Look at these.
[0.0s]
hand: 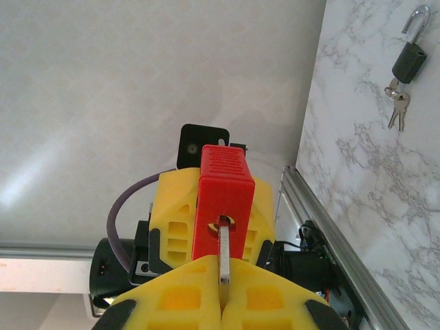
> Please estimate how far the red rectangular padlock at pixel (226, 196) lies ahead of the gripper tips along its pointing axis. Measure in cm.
2.1 cm
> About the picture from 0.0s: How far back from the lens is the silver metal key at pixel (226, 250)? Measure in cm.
8.3 cm
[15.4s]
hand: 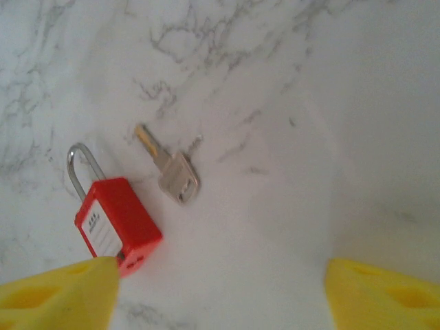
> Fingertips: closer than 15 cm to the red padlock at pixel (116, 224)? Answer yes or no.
yes
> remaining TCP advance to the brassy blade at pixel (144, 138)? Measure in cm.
6.8 cm
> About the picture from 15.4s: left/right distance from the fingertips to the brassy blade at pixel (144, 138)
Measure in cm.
4.1 cm to the left
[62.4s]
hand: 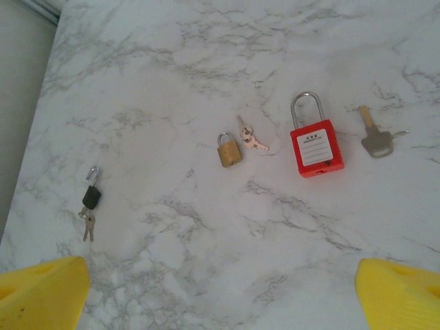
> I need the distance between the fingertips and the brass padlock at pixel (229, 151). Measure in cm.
22.2 cm
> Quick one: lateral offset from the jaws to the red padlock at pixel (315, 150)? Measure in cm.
8.6 cm to the right
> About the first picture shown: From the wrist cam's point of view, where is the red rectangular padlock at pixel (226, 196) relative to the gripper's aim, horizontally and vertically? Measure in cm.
0.1 cm to the right; 1.8 cm up
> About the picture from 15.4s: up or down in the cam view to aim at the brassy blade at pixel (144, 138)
up
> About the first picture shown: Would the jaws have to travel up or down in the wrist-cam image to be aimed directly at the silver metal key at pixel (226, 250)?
up
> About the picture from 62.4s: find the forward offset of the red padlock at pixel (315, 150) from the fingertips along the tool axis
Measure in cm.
16.5 cm
